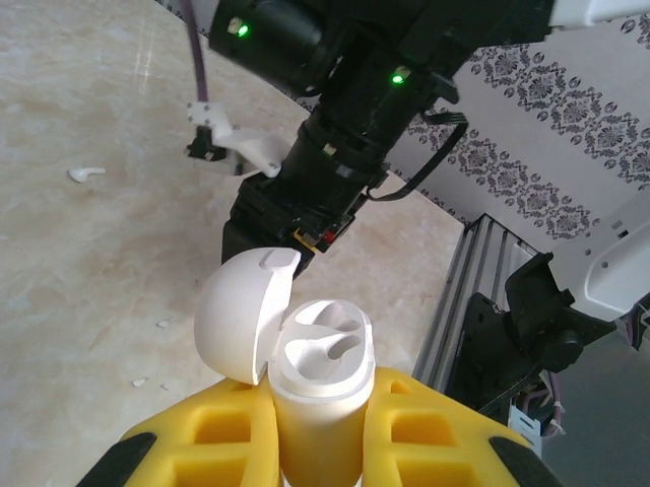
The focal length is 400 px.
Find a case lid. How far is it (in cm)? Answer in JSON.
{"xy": [244, 317], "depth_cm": 6.9}
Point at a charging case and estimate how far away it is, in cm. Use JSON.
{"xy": [317, 406], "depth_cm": 6.9}
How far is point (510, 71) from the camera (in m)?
0.57
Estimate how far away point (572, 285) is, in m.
0.34
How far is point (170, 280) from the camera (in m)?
0.36
